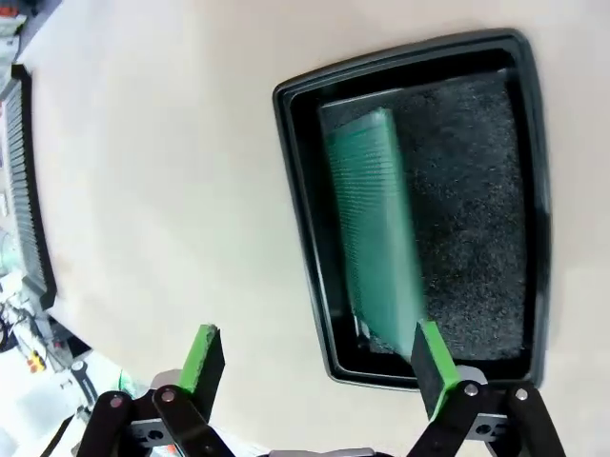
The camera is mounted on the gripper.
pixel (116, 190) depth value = 34 cm
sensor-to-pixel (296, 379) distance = 27 cm
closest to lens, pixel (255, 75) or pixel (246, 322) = pixel (255, 75)
